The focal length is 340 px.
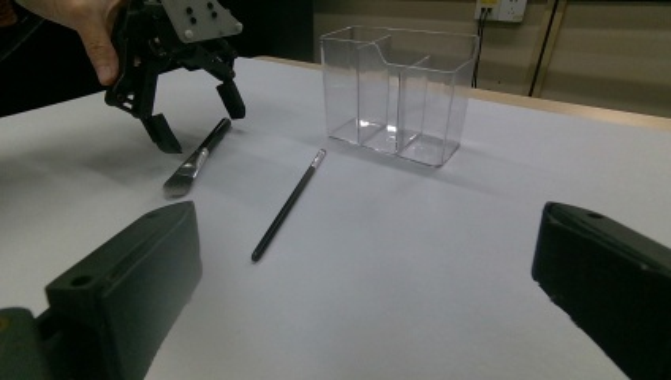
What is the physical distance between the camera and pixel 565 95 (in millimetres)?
1327

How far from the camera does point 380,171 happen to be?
0.305m

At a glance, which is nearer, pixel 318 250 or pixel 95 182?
pixel 318 250

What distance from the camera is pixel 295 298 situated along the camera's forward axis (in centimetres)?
19.9

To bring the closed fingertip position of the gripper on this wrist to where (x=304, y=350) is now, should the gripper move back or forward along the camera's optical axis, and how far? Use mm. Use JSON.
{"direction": "forward", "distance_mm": 60}

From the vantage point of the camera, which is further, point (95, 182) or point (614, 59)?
point (614, 59)

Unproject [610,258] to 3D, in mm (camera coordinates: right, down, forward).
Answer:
(57, 14, 70)

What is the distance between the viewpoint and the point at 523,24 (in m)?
1.272

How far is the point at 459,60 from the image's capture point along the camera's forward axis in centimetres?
29.9

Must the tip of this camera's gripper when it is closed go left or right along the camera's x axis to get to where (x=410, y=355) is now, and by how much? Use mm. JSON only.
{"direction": "right", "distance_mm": 28}

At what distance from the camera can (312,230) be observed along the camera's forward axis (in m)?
0.245

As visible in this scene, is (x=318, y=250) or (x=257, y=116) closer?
(x=318, y=250)

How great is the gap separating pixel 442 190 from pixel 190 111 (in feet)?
1.101

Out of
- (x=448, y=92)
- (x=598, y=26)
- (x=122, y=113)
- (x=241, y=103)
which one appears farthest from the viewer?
(x=598, y=26)

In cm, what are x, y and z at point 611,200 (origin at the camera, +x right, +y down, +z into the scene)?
(20.8, 0.7, 25.5)

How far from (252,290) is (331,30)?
171.8cm

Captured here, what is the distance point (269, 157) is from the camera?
1.102 ft

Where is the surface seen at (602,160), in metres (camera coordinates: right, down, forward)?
(0.237, -0.026, 0.301)

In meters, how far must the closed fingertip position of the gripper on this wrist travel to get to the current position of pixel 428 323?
0.101

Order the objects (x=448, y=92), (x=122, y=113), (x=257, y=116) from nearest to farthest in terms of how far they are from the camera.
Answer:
(x=448, y=92) → (x=257, y=116) → (x=122, y=113)

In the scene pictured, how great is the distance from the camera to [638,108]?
1216 mm

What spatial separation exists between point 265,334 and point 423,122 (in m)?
0.204

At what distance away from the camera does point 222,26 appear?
29.6 cm

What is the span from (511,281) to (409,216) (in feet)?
0.262

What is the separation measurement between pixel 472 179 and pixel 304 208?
142 millimetres

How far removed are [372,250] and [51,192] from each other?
0.289 m

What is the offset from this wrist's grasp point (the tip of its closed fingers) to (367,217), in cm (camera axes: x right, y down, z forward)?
(1.6, 1.2, 14.2)
